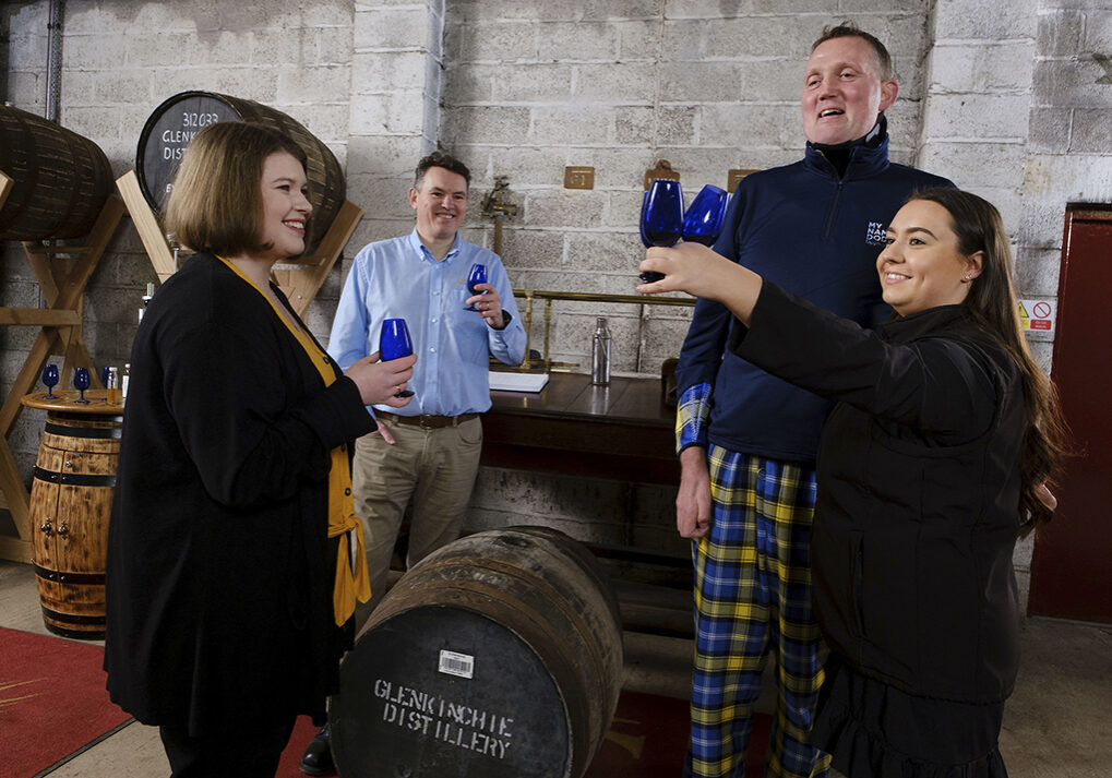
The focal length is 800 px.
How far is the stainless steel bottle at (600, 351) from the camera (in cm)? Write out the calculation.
Opposite edges: (602, 316), (600, 386)
Physical size ≈ 30.2 cm
Size in pixels = √((602 − 600)² + (386 − 316)²) = 70 px
Distance from the camera = focal length × physical size / size in pixels = 800 × 30.2 / 70 = 345.1 cm
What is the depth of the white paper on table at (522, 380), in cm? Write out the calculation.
Opposite edges: (488, 380), (547, 383)
Physical size ≈ 23.8 cm
Size in pixels = √((547 − 488)² + (383 − 380)²) = 59 px
Distance from the camera = focal length × physical size / size in pixels = 800 × 23.8 / 59 = 322.7 cm
